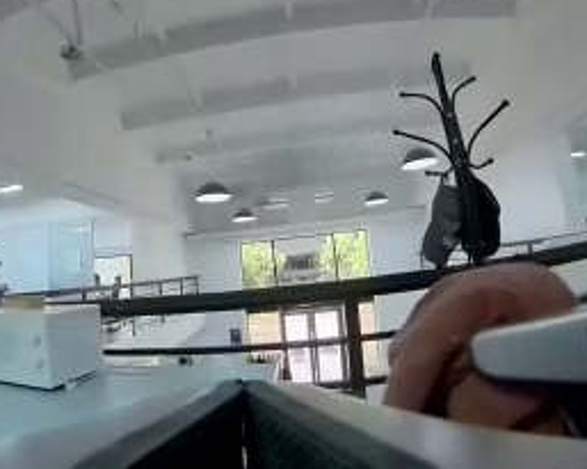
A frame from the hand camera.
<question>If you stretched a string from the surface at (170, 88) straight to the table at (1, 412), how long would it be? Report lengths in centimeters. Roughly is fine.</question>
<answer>My estimate is 466 cm.</answer>
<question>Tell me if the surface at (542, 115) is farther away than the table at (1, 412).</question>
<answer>Yes</answer>
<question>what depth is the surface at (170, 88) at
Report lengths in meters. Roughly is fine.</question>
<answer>Approximately 4.42 m.</answer>
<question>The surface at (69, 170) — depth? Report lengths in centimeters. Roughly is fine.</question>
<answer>I'd estimate 373 cm.</answer>
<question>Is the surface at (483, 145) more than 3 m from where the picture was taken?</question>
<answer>Yes</answer>
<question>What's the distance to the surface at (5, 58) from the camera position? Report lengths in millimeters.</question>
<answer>Looks like 2536 mm.</answer>
